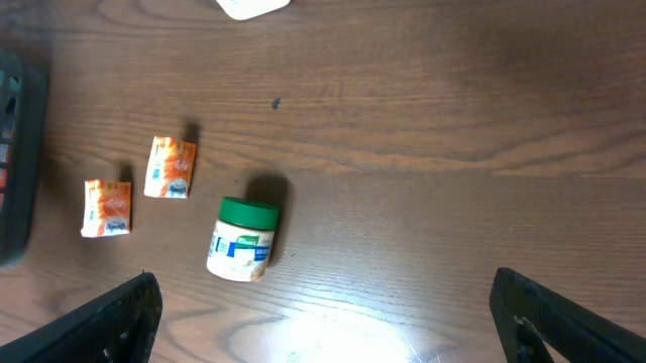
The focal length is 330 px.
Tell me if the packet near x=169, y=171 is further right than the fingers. no
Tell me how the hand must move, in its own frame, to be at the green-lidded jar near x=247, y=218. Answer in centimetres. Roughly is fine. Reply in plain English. The fingertips will meet the green-lidded jar near x=247, y=218 after a gripper-frame move of 8 centimetres to the left, 11 centimetres down and 23 centimetres forward.
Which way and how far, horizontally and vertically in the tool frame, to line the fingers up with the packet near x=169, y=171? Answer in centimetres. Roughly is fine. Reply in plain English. To line the gripper up with the packet near x=169, y=171 in its own frame, it should move 19 centimetres to the left and 9 centimetres down.
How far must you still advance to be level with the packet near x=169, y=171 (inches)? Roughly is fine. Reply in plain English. The forward distance from the fingertips along the tool axis to the packet near x=169, y=171 is 12 inches.
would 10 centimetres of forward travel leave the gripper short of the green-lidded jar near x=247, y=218 yes
